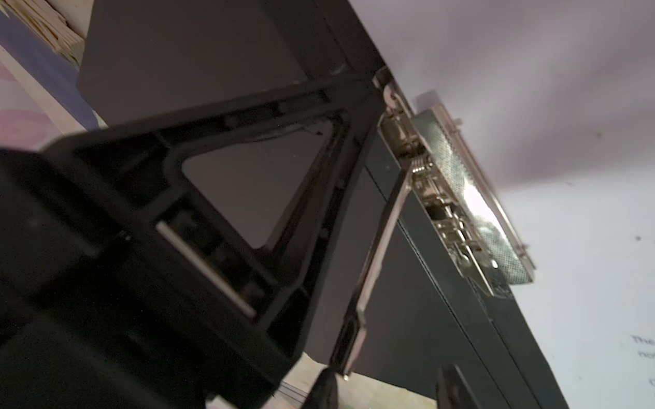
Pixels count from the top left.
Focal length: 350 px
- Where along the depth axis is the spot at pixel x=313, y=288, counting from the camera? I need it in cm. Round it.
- Roughly 9 centimetres
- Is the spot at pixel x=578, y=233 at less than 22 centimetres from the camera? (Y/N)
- Y
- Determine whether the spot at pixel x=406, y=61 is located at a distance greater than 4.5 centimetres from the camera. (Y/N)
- Y
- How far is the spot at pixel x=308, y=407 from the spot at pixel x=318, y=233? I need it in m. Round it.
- Roughly 0.04 metres
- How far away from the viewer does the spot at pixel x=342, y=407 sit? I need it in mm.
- Roughly 436 millimetres
